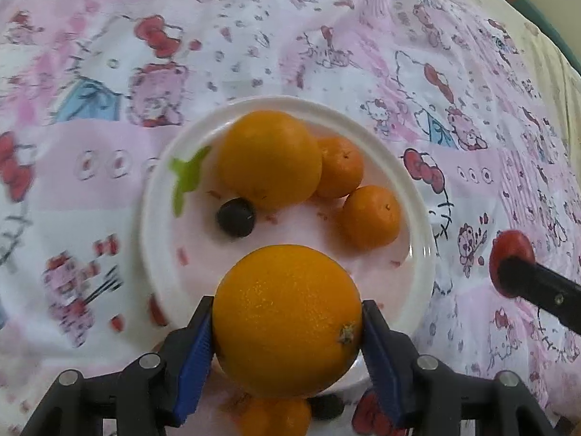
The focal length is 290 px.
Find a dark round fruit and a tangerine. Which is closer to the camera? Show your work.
Dark round fruit: at (236, 217), depth ≈ 17.1 cm
Tangerine: at (276, 425), depth ≈ 12.6 cm
Depths: 12.6 < 17.1
Answer: tangerine
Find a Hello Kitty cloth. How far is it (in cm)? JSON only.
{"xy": [48, 116], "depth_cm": 13.8}
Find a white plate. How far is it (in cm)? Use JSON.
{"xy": [421, 220], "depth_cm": 21.1}
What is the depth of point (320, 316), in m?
0.094
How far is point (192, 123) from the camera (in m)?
0.168
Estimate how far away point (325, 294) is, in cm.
9.9
